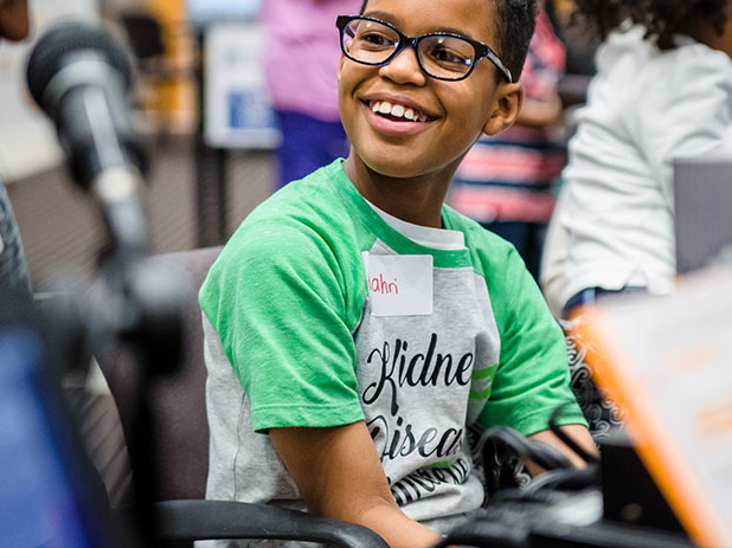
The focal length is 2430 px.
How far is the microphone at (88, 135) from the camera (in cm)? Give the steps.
Opposite edges: (44, 32), (149, 250)
True size parallel to the image plane ≈ 12.7 cm
Size in pixels = √((149 - 44)² + (250 - 32)²) = 242 px
Depth = focal length · true size / size in pixels = 2430 · 12.7 / 242 = 127.5 cm
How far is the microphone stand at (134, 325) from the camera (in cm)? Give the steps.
Opposite edges: (117, 164), (179, 545)
True size parallel to the image plane ≈ 19.0 cm
Size in pixels = √((179 - 117)² + (545 - 164)²) = 386 px
Depth = focal length · true size / size in pixels = 2430 · 19.0 / 386 = 119.6 cm
